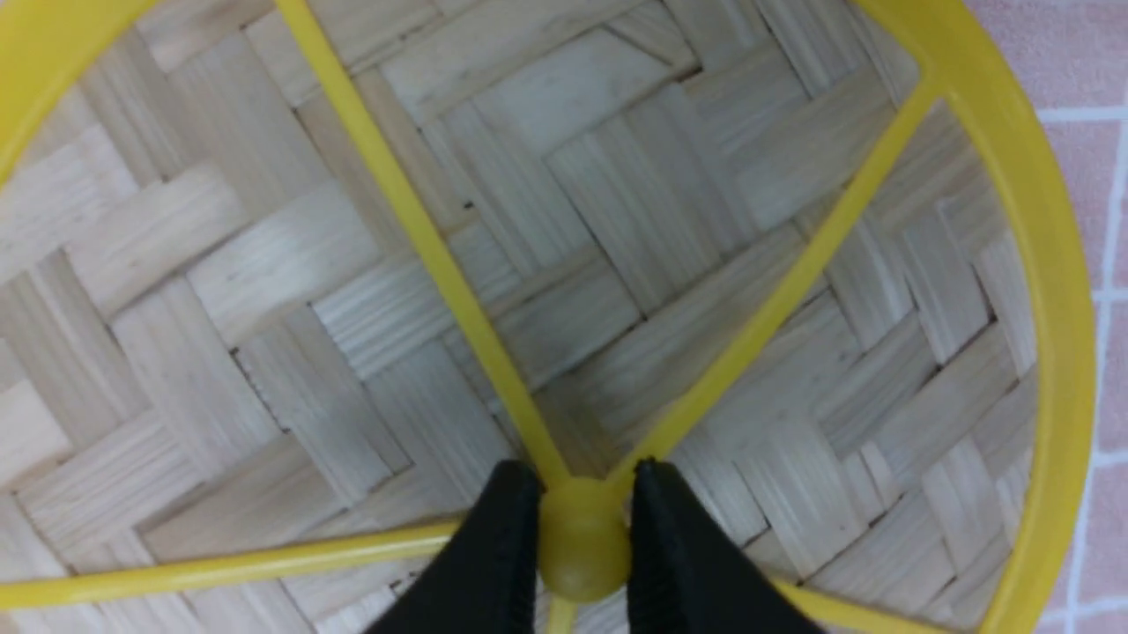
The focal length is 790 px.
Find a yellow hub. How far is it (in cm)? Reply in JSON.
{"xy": [585, 542], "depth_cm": 11.2}
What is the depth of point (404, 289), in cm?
12.3
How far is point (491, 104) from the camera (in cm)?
12.2
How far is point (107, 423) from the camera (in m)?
0.123
